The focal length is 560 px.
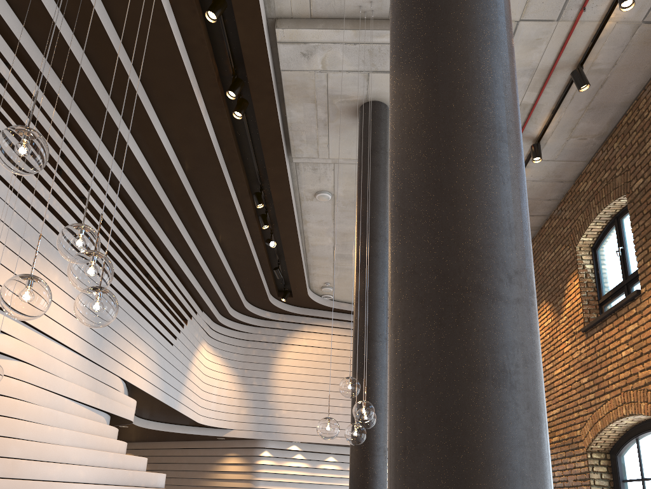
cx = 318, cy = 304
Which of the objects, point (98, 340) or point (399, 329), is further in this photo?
point (98, 340)

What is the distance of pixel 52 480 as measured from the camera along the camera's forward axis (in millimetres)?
5531

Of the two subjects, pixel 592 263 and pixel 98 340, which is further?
pixel 592 263

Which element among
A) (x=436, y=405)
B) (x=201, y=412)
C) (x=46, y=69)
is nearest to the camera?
(x=436, y=405)

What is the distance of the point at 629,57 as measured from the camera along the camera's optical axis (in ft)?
20.3

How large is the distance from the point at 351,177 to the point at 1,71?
16.4 feet

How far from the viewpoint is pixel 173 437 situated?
13.6 m

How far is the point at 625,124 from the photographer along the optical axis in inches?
277

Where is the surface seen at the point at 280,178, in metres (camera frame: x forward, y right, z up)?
(8.48, -0.59, 1.91)

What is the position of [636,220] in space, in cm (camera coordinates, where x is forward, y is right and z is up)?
(670, 380, 101)

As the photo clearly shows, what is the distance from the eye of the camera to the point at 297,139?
7643 millimetres

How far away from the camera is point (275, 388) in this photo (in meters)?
13.5

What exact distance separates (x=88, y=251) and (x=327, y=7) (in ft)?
15.4

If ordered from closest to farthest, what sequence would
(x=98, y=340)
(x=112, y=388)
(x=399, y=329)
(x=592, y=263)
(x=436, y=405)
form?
(x=436, y=405), (x=399, y=329), (x=98, y=340), (x=112, y=388), (x=592, y=263)

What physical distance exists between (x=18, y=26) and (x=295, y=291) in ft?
27.7

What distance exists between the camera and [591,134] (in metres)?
7.47

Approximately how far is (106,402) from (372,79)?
17.0 feet

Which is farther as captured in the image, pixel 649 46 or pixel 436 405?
pixel 649 46

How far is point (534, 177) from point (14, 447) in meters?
7.64

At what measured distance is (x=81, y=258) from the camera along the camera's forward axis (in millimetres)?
2108

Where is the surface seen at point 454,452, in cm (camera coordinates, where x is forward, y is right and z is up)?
(118, 29, -31)

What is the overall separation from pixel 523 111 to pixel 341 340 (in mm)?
8117

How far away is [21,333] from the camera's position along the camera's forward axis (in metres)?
5.41
